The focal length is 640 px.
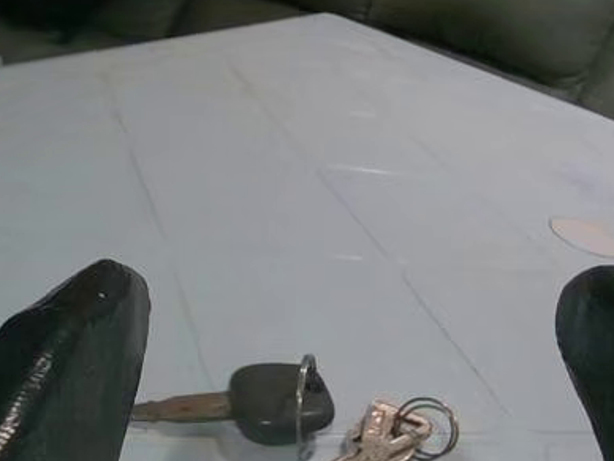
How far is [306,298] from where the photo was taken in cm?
28.4

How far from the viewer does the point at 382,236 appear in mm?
354

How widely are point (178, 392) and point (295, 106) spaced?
13.04 inches

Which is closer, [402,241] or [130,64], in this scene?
[402,241]

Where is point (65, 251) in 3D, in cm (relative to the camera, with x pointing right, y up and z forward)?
(-10.3, -0.9, 27.2)

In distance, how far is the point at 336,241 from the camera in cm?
33.6

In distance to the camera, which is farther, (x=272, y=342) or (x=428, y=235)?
(x=428, y=235)

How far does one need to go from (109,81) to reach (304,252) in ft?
0.752

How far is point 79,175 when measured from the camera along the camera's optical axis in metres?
0.332

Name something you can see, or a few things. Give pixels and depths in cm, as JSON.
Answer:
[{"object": "black-headed key", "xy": [269, 401], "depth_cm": 20.7}]

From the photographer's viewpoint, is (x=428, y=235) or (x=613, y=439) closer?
(x=613, y=439)

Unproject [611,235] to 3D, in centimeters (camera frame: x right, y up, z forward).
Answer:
(20.5, -0.3, 43.3)

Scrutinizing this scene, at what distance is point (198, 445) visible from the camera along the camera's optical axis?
0.653 feet

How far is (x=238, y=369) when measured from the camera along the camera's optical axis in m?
0.221

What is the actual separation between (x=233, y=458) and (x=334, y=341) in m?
0.076

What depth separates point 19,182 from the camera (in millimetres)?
310

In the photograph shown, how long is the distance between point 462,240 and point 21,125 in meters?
0.262

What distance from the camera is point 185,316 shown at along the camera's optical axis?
0.828 ft
